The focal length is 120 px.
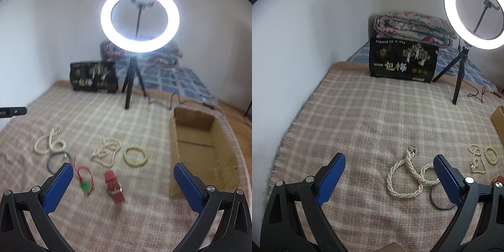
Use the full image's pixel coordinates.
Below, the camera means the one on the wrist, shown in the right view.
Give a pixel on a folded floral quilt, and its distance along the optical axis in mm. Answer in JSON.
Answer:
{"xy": [413, 27], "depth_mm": 711}

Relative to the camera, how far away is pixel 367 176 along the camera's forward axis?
0.665 feet

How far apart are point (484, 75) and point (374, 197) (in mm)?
1077

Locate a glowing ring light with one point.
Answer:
(478, 21)

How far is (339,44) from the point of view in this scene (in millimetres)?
446

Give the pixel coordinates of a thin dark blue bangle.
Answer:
(434, 201)

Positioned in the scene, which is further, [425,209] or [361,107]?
[361,107]

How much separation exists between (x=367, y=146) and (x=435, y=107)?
22.4cm

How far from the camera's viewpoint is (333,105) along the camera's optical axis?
1.018 feet

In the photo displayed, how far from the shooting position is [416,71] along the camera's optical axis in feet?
1.199

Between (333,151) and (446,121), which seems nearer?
(333,151)

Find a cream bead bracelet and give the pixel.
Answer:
(491, 155)

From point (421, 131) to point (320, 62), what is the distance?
41.1 centimetres

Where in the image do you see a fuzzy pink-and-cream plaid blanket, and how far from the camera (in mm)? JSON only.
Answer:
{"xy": [359, 116], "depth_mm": 286}

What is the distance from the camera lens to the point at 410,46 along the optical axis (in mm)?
315

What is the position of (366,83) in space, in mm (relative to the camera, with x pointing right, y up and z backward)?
(-40, 142, -377)

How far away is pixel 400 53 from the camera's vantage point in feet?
1.100

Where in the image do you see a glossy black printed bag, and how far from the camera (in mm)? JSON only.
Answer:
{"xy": [403, 60], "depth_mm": 349}

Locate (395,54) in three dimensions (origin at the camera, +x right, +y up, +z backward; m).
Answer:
(0.052, 0.236, -0.339)

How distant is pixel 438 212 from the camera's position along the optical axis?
0.156 meters

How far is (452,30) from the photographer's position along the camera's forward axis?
597 millimetres

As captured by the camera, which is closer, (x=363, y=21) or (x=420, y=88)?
(x=420, y=88)

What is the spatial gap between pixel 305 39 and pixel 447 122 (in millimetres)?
479
